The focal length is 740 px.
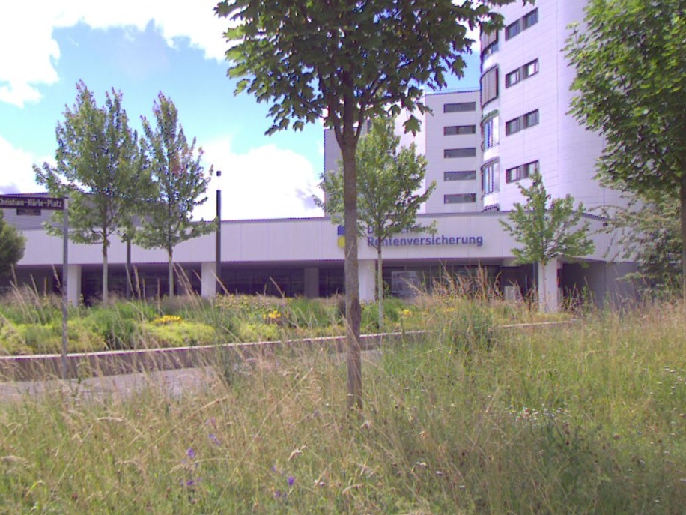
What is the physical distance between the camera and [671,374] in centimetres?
757

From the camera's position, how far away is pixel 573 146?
49.3m

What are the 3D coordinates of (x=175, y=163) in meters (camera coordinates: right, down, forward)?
(-5.11, -2.75, 22.27)

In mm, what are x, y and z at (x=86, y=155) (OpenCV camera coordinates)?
(-6879, -2664, 19284)

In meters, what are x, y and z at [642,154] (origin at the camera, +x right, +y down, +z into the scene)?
(4.73, -1.58, 13.10)

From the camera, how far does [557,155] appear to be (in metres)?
50.5

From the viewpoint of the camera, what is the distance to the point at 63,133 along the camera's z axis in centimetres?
1983

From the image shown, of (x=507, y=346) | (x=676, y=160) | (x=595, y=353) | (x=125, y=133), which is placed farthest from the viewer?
(x=125, y=133)

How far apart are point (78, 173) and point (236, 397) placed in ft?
44.5

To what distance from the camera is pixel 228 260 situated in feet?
154

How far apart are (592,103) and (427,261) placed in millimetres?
37772

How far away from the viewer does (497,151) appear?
186 ft

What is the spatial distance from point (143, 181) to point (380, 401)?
1379 cm

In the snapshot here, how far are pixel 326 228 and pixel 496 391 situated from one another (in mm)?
37255

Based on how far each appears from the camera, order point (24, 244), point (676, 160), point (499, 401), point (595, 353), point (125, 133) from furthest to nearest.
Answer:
point (24, 244)
point (125, 133)
point (676, 160)
point (595, 353)
point (499, 401)

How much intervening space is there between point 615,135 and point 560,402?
7.03m

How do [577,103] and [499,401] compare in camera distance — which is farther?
[577,103]

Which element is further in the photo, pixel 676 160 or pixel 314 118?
pixel 676 160

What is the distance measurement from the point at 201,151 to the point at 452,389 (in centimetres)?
1675

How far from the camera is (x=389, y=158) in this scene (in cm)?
2295

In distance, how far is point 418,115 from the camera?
6.02 metres

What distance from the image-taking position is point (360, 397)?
672 cm

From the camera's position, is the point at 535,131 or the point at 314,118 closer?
the point at 314,118
